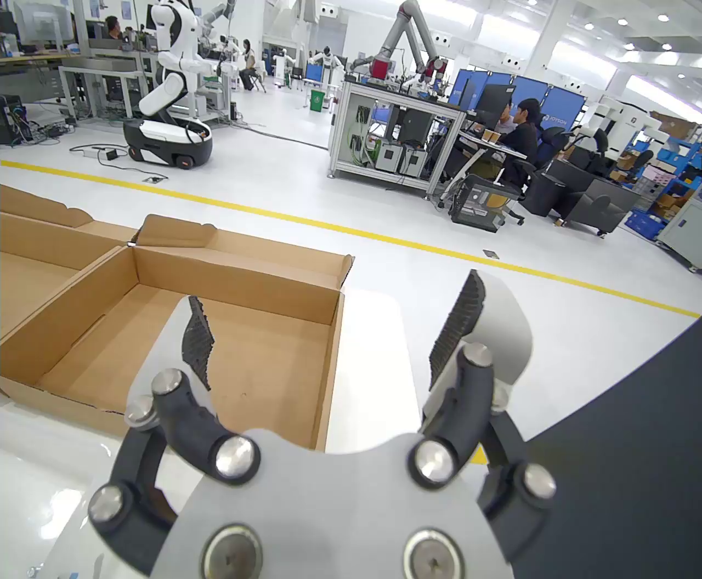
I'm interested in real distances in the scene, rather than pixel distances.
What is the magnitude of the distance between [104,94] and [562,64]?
8541 mm

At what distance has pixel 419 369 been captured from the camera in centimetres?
123.6

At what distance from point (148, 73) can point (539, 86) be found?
23.552 feet

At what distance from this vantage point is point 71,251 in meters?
0.39

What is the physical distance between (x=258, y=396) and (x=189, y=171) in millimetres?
2684

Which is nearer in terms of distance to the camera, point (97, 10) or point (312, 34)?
point (97, 10)

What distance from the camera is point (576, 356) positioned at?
58.35 inches

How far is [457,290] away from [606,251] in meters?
2.69

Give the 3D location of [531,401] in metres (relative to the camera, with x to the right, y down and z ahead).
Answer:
(0.928, 0.581, 1.207)

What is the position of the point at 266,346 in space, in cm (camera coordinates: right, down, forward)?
(-9.8, 9.0, 36.2)

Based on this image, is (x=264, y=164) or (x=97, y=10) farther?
(x=97, y=10)

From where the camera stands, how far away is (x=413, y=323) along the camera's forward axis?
4.756ft

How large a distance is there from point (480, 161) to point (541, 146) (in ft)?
2.37

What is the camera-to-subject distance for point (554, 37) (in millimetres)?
4593

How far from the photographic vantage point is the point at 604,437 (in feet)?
1.84

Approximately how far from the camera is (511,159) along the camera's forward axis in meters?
2.53

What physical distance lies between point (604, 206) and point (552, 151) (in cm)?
117.0

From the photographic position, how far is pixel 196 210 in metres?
1.91

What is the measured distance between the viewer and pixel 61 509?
0.20 m

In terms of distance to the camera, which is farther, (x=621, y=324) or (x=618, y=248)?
(x=618, y=248)

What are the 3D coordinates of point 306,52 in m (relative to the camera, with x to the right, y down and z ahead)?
(-0.703, -5.180, 5.817)

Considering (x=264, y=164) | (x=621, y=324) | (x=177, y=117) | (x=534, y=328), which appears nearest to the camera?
(x=534, y=328)

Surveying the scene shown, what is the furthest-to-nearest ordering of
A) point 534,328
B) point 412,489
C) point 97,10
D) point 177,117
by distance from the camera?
point 97,10, point 177,117, point 534,328, point 412,489
